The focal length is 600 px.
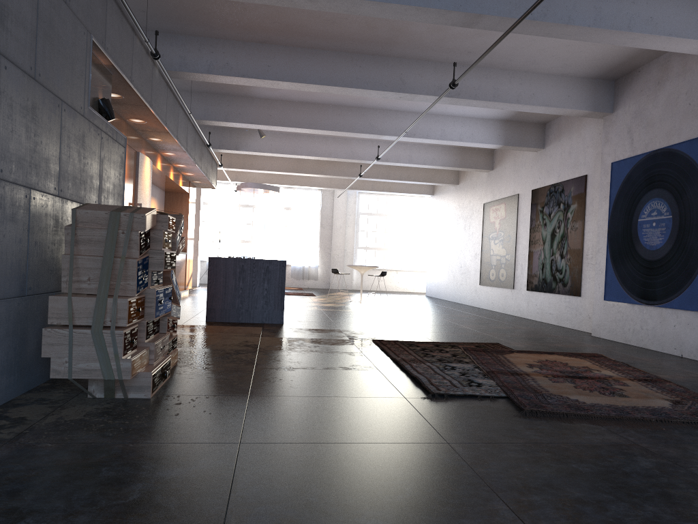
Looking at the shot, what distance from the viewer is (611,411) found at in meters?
4.10

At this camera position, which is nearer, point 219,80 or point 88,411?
point 88,411

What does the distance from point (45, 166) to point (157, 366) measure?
5.12 feet

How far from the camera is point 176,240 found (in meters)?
4.85

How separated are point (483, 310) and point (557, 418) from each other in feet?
34.8

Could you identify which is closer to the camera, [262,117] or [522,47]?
[522,47]

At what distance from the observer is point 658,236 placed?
316 inches

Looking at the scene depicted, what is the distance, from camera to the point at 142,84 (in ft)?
22.5

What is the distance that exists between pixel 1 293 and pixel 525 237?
427 inches

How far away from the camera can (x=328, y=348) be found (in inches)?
265

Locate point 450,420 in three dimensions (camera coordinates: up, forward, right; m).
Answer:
(-0.90, 3.75, 0.47)

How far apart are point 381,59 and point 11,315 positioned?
21.2 feet

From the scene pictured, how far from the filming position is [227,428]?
3334mm

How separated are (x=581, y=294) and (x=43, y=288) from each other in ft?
28.1

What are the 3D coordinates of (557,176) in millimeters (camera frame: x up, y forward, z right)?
(1887, 11537, 3500)

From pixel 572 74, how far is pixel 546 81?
402 mm

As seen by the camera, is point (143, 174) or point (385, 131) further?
point (385, 131)

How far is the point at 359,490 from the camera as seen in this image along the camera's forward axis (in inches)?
98.8

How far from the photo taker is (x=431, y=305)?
15631mm

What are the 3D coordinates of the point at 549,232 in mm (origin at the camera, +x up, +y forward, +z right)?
(835, 11760, 3410)

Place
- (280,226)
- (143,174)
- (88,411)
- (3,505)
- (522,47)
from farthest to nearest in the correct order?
(280,226)
(143,174)
(522,47)
(88,411)
(3,505)

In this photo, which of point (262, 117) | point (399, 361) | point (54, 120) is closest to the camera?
point (54, 120)

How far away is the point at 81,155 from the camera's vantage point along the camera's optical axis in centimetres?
485
